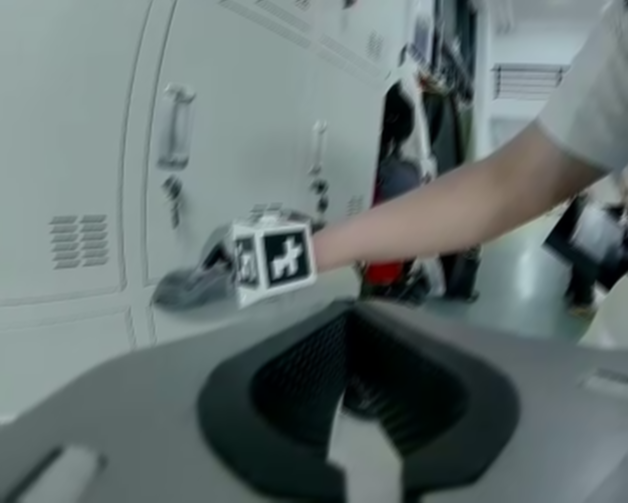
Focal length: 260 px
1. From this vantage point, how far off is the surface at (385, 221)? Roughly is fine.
Estimated at 32 cm.
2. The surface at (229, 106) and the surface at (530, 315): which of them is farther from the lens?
The surface at (530, 315) sits farther back.
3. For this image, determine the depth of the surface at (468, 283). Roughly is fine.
The surface at (468, 283) sits about 161 cm away.
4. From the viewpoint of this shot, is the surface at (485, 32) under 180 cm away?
No
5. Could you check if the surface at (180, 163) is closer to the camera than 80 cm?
Yes
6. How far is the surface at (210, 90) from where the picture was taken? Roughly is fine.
About 32 cm.
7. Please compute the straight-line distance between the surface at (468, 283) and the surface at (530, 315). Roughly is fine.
They're about 51 cm apart.
